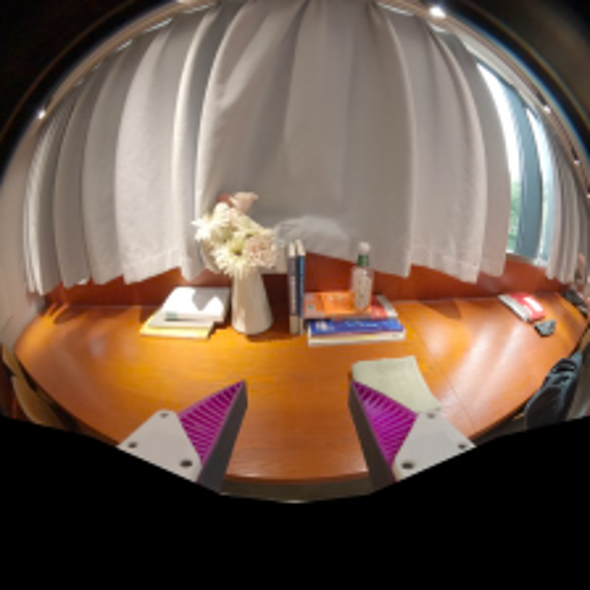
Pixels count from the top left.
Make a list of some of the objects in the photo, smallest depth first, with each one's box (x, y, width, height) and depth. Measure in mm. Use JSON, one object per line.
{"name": "light green cloth", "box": [353, 356, 87, 55], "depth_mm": 482}
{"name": "clear bottle", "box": [350, 242, 24, 69], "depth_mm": 632}
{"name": "book", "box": [140, 321, 73, 19], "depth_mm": 656}
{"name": "book", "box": [308, 319, 95, 18], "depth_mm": 657}
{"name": "white vase", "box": [232, 271, 42, 64], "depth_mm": 659}
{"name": "book", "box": [161, 287, 71, 34], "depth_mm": 713}
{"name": "book", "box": [303, 292, 95, 29], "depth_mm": 739}

